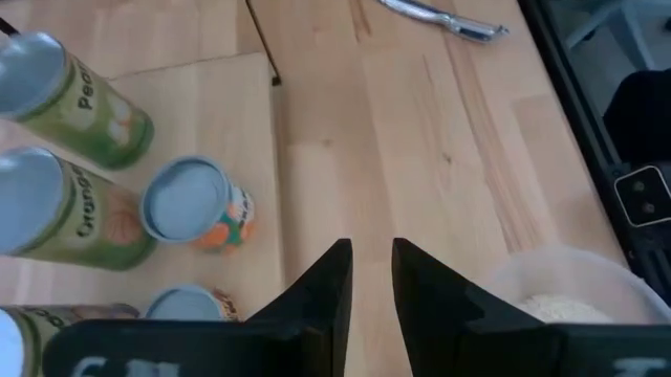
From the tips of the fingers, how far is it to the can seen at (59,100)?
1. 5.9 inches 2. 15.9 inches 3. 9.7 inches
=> 3.
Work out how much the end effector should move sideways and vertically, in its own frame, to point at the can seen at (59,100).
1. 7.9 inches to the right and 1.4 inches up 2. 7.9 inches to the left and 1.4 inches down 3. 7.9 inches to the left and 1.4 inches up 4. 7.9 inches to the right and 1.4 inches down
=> 3.
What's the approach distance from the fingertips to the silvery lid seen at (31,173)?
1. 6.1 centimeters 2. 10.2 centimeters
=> 2.
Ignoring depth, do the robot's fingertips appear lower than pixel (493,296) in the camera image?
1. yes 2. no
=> 2.
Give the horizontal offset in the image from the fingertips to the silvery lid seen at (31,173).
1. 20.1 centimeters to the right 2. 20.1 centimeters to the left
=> 2.
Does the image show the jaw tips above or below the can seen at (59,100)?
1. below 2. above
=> 1.
